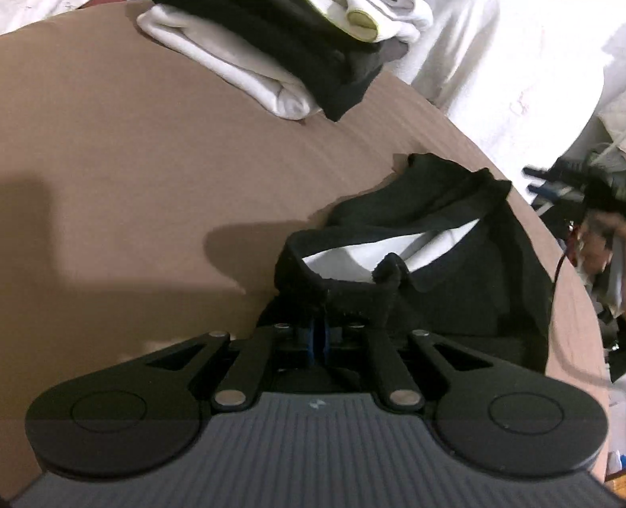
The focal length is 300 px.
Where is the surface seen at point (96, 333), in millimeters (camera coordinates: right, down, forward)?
(-106, 40, 115)

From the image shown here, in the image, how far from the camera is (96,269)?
0.131m

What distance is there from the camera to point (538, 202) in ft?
3.068

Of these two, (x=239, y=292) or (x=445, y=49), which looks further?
(x=445, y=49)

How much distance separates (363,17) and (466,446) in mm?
292

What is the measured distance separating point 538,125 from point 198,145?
94.9 centimetres

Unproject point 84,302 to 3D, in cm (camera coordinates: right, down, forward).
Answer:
(-11.6, 2.6, 11.8)

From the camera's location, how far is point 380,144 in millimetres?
358

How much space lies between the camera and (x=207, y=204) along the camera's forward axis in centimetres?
18.9

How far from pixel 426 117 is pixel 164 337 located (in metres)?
0.587

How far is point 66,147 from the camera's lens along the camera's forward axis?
0.149 meters

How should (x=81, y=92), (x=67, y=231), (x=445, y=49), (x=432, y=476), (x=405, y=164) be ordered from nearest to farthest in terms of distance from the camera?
(x=432, y=476), (x=67, y=231), (x=81, y=92), (x=405, y=164), (x=445, y=49)

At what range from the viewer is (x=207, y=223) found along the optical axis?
183 millimetres

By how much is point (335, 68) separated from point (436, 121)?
40.8 centimetres

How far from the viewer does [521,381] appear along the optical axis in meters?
0.058

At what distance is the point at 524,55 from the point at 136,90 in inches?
37.22

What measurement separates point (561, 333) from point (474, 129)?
0.604 meters

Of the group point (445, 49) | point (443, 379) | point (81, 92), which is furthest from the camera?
point (445, 49)

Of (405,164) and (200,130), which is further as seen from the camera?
(405,164)

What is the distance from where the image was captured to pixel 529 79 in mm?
588

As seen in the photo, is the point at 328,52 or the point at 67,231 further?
the point at 328,52

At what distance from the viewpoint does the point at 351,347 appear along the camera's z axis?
0.096 meters

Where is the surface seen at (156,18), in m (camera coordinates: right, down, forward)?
(-0.191, -0.283, 0.237)
